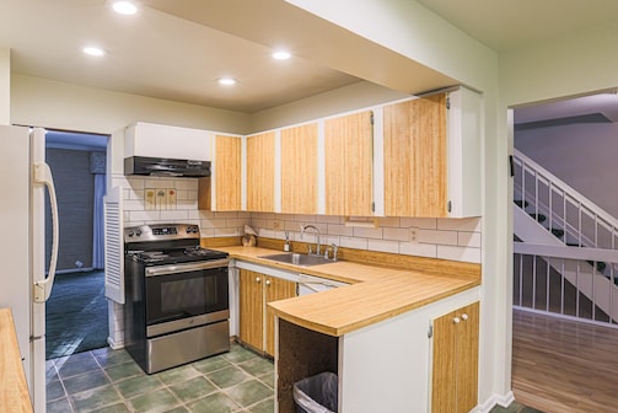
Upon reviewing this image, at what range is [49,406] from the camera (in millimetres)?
2422

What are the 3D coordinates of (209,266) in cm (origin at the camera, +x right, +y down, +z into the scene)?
(-91, 54, 329)

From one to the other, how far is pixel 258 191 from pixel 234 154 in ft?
1.61

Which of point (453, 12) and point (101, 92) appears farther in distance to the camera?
point (101, 92)

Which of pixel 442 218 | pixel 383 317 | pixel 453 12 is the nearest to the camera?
pixel 383 317

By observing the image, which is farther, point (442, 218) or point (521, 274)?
point (521, 274)

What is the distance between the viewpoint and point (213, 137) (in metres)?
3.64

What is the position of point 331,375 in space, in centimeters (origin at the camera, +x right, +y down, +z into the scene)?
(11, 90, 200)

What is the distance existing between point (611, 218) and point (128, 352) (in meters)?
5.51

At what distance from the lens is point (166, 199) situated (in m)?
3.68

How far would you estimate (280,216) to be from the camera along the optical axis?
3987 mm

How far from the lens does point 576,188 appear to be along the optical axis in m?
5.61

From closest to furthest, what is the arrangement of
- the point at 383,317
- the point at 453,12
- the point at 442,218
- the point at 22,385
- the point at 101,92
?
the point at 22,385
the point at 383,317
the point at 453,12
the point at 442,218
the point at 101,92

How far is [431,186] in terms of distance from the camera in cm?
243

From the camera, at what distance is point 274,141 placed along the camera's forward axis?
351cm

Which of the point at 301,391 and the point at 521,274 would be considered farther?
the point at 521,274

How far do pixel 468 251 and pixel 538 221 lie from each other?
353 cm

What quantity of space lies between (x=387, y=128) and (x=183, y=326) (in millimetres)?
2344

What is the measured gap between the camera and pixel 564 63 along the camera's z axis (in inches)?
93.5

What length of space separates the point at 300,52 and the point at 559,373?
3289 millimetres

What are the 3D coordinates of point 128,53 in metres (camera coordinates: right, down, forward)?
(-1.26, -1.07, 2.47)

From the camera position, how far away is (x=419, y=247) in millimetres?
2868

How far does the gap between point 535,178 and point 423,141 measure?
3.98 metres
